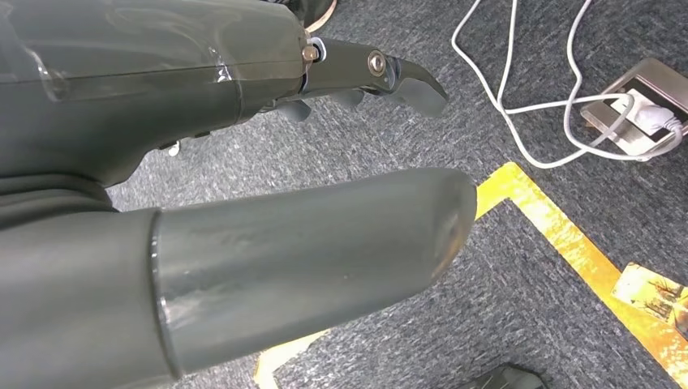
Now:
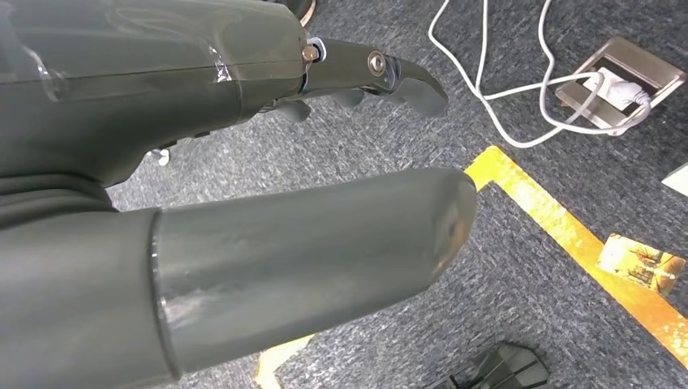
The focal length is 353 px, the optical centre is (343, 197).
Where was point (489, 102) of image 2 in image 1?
[510, 116]
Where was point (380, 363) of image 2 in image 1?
[381, 374]
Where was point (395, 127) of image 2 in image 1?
[411, 135]
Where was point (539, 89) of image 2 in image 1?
[563, 107]
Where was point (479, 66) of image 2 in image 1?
[502, 79]
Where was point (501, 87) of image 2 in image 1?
[524, 102]
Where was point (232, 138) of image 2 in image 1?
[244, 133]
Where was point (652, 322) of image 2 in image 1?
[666, 358]
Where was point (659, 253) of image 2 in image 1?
[679, 287]
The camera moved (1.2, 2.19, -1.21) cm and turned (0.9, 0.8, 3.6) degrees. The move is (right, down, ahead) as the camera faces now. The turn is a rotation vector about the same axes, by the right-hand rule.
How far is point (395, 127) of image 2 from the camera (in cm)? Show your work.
Same point in image 1: (411, 135)
Lens distortion: small
With the camera's turn undone = (411, 135) rotated by (-0.9, -0.8, -3.6) degrees = (402, 137)
Disparity in y = 137 - 127 = 10 px
Pixels from centre = 137 - 197 = -60 px
Depth = (focal length × move down - pixels from centre × move ahead) / disparity = (353 × 2.19 - (-60) × (-1.21)) / 10 = (773.07 - 72.6) / 10 = 700.47 / 10 = 70.0 cm
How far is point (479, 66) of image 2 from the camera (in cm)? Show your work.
Same point in image 1: (502, 79)
Lens distortion: small
With the camera's turn undone = (502, 79) rotated by (-0.9, -0.8, -3.6) degrees = (488, 76)
Disparity in y = 76 - 66 = 10 px
Pixels from centre = 76 - 197 = -121 px
Depth = (focal length × move down - pixels from centre × move ahead) / disparity = (353 × 2.19 - (-121) × (-1.21)) / 10 = (773.07 - 146.41) / 10 = 626.66 / 10 = 62.7 cm
